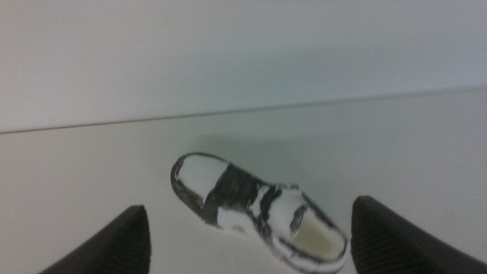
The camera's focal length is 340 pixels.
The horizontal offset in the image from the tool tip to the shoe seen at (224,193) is 20 millimetres left.
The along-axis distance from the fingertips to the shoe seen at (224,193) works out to 147 millimetres.
